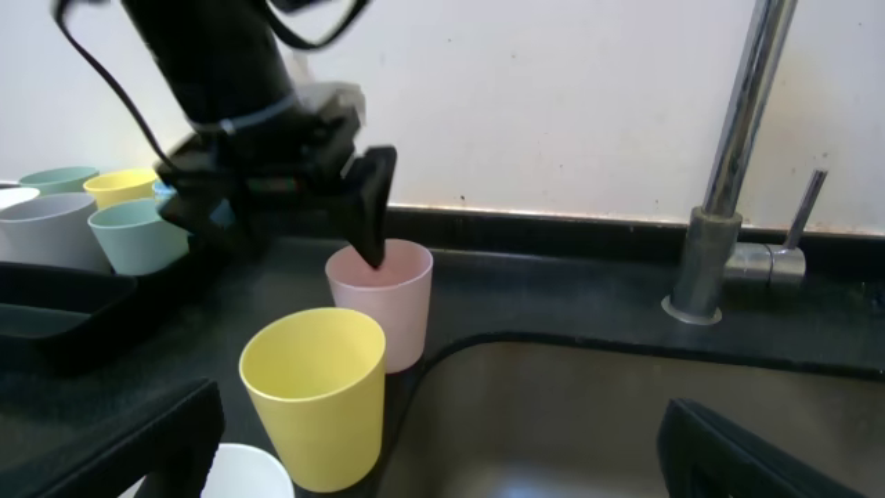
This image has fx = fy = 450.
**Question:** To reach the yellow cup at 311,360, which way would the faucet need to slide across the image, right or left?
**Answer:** Left.

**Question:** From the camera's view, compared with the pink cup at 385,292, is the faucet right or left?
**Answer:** Right.

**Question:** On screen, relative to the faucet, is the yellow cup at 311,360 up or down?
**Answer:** Down.

